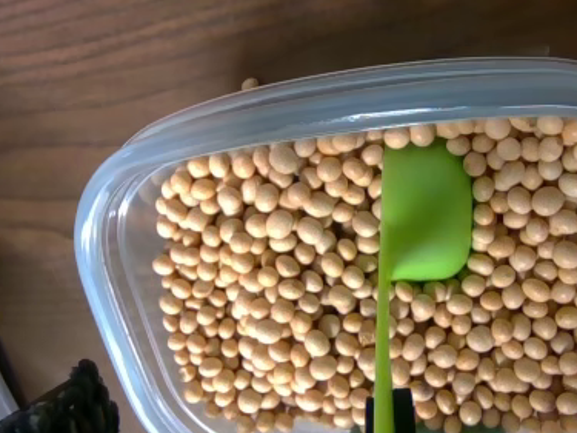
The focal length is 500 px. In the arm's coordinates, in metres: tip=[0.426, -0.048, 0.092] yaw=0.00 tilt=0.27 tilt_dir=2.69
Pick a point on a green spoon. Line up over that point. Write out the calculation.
Green spoon: pixel (428, 221)
Where the gripper would land: (387, 286)
Offset right in the image ≈ 0.010 m
Offset up in the image ≈ 0.020 m
Image right, in the arm's axes = (cos(yaw), sin(yaw)) = (cos(0.00), sin(0.00)) = (1.000, 0.000)
Image up, in the arm's axes = (-sin(yaw), cos(yaw)) = (0.000, 1.000)
Move = offset right * image right + offset up * image up = 0.010 * (1.000, 0.000) + 0.020 * (0.000, 1.000) = (0.010, 0.020) m
New position = tip + move = (0.426, -0.048) + (0.010, 0.020) = (0.436, -0.028) m
Distance to move = sqrt(0.010^2 + 0.020^2) = 0.022 m
Lined up before the move (within 0.02 m)? 0.022 >= 0.02, so no
